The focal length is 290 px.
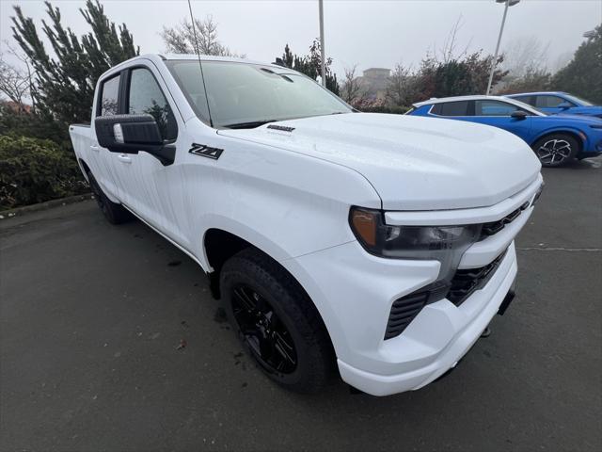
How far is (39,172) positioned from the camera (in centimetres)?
546

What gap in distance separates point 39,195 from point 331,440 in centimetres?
696

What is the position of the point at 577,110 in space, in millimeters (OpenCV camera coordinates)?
(7797, -3254, 8125)

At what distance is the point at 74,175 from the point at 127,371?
6.03 meters

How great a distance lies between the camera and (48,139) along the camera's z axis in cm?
622

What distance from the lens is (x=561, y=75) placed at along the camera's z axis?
19.6m

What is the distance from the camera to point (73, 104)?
22.3 feet

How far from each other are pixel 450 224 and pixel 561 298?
91.0 inches

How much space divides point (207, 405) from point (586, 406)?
2.14 meters

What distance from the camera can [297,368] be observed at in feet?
4.95

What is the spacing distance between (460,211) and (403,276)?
30cm

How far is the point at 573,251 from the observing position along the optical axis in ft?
10.2

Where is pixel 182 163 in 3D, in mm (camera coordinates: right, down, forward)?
(-690, -366, 1683)

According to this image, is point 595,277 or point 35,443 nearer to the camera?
point 35,443

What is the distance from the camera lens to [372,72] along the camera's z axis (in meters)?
39.0

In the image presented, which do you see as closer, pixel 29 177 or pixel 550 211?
pixel 550 211

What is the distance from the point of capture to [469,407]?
5.32 feet

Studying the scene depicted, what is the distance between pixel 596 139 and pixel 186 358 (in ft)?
27.1

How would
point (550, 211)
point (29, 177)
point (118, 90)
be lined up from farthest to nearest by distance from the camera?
point (29, 177) > point (550, 211) > point (118, 90)

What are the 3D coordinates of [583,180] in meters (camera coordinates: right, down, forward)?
(5.42, -0.87, 5.52)

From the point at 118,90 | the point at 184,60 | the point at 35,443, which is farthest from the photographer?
the point at 118,90

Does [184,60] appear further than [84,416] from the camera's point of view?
Yes

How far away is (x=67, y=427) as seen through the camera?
161 cm
